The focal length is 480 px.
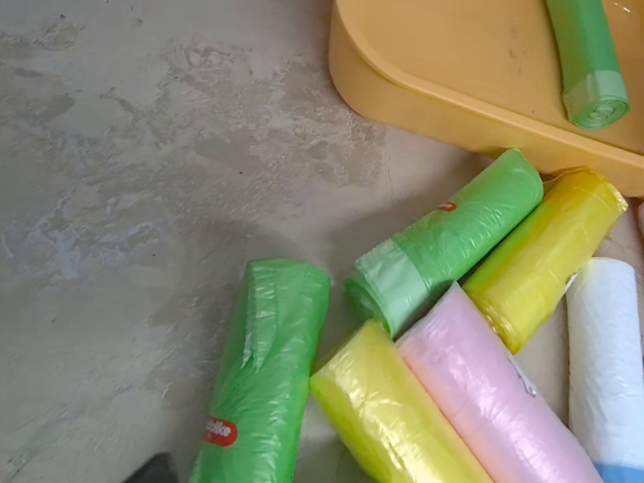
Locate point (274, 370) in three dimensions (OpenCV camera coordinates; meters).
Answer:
(-0.018, 0.051, 0.218)

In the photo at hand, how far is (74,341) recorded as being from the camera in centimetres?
24.3

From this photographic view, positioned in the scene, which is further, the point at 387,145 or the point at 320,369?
the point at 387,145

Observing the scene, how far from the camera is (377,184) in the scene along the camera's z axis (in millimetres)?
304

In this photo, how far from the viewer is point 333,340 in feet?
0.885

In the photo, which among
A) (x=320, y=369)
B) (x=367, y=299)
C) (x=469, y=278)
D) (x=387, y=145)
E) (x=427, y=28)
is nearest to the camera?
(x=320, y=369)

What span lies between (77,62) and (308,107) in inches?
4.85

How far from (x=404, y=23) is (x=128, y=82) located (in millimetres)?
187

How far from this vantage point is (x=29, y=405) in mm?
234

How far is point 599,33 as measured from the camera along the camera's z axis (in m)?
0.345

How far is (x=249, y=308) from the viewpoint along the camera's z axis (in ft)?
0.733

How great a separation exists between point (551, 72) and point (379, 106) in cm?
18.7

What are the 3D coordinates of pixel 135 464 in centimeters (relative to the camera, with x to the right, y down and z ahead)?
(-7.7, 8.9, 23.6)

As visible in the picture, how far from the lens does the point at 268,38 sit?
12.37 inches

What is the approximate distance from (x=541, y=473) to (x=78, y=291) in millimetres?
237

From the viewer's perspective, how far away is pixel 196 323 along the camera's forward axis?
25.7 centimetres
